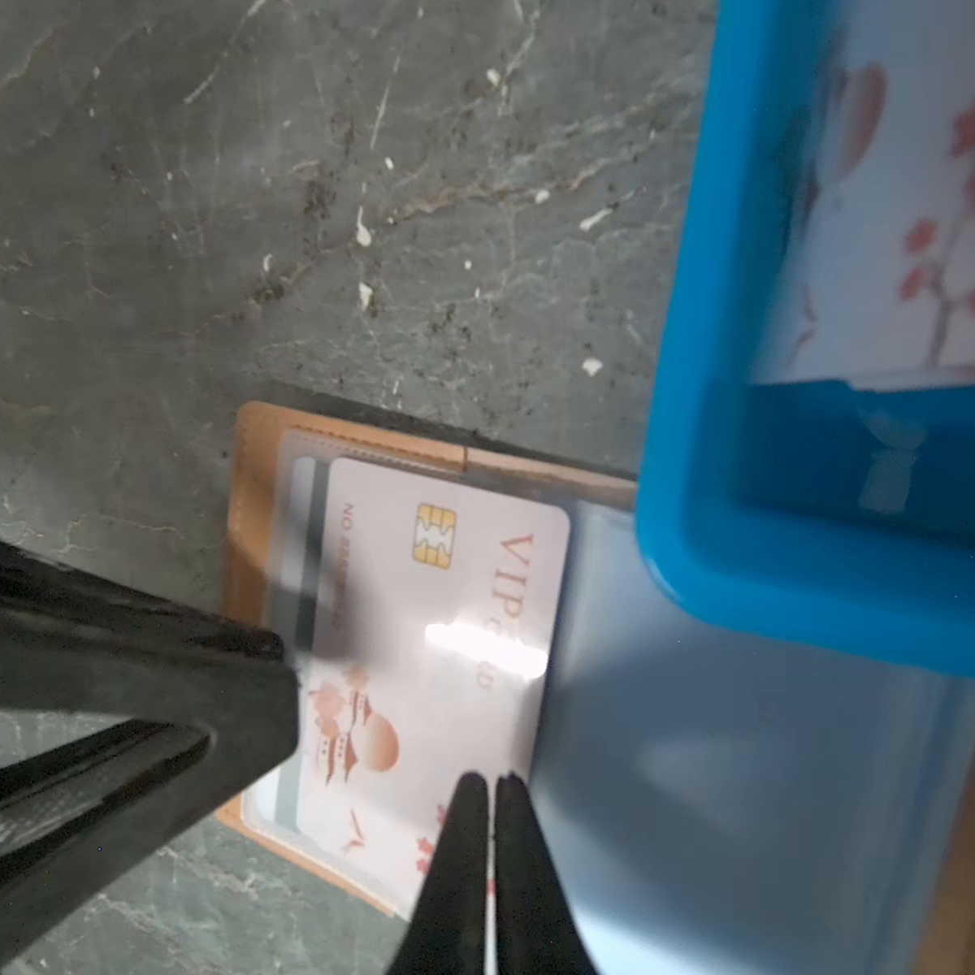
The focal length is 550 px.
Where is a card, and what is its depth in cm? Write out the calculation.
Position in the image: (441, 556)
Opposite edges: (384, 887), (453, 482)
Size in pixels = sqrt((453 - 384)^2 + (887 - 482)^2) = 411 px
Actual size: about 8.7 cm
Depth = focal length * actual size / size in pixels = 550 * 8.7 / 411 = 11.6 cm
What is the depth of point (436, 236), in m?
0.12
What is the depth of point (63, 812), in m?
0.09
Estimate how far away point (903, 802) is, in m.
0.09
